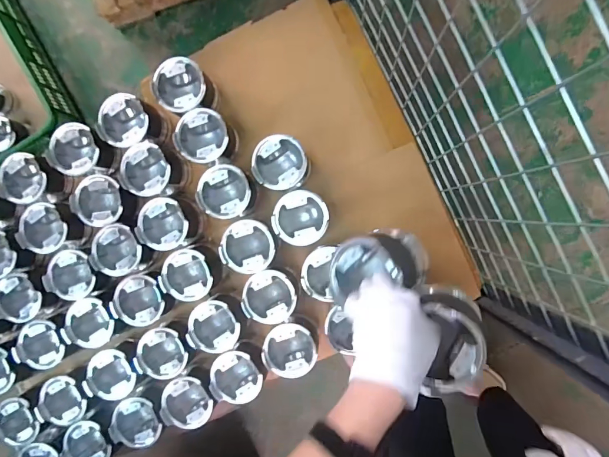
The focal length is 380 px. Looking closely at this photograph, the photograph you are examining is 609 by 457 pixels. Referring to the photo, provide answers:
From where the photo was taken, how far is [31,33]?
1129mm

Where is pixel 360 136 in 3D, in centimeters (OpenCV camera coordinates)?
(11.3, -18.8, 76.6)

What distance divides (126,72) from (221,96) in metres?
0.517

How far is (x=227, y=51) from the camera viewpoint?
78.6 centimetres

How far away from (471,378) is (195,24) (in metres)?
1.149

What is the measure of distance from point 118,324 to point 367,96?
26.40 inches

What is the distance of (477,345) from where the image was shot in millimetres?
410

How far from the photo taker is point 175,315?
798 millimetres

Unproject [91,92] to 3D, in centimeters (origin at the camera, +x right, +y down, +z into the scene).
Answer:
(-63.6, -40.7, 112.1)

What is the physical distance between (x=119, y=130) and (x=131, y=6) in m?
0.510

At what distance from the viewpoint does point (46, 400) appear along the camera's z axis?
2.455 ft

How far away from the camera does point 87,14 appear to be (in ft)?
3.486

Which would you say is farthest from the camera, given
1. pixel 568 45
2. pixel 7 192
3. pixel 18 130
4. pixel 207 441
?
pixel 207 441

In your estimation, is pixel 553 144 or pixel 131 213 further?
pixel 553 144

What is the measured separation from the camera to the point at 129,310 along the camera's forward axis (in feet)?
2.476

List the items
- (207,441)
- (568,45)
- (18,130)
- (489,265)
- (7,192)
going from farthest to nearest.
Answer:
(207,441)
(18,130)
(568,45)
(7,192)
(489,265)

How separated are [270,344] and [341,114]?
48.4 cm

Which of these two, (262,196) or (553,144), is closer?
(262,196)

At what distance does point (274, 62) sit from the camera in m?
0.787

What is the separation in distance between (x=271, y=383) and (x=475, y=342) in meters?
0.842

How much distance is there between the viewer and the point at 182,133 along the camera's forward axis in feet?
2.354

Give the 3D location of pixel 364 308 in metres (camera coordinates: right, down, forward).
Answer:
(0.069, 0.092, 0.432)

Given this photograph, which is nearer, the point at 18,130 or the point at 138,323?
the point at 138,323
